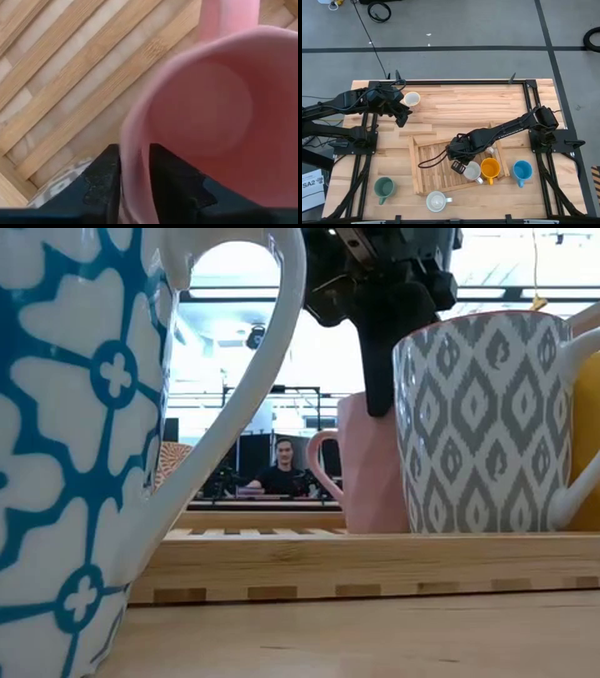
<question>Figure out the distance from the fingertips to the pink mug at <234, 123>.
[A] 9.2 cm
[B] 5.8 cm</question>
<answer>[A]</answer>
